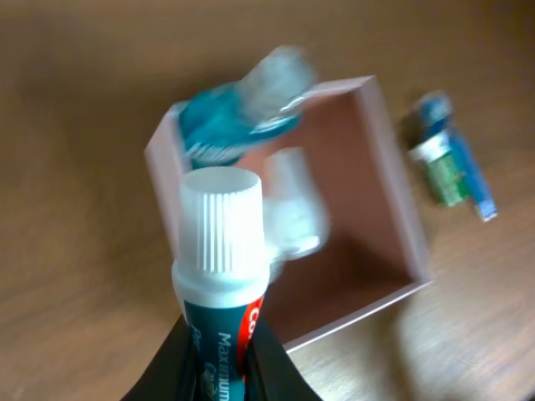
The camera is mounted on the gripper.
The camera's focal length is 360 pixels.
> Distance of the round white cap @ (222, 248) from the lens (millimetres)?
68 millimetres
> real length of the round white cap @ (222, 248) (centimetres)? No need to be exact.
2 centimetres
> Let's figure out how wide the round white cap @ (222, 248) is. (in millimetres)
16 millimetres
